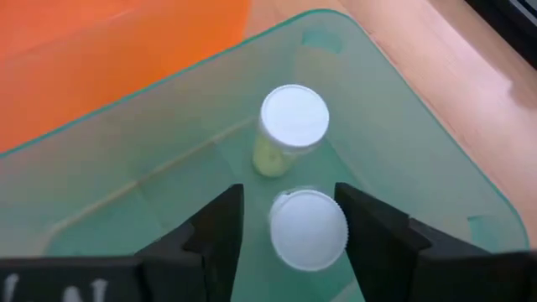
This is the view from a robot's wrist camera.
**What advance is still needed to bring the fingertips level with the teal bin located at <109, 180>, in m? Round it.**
around 0.03 m

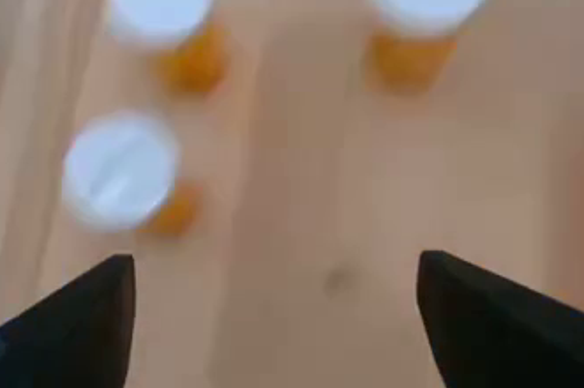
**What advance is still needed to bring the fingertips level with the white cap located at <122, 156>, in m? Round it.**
around 0.12 m

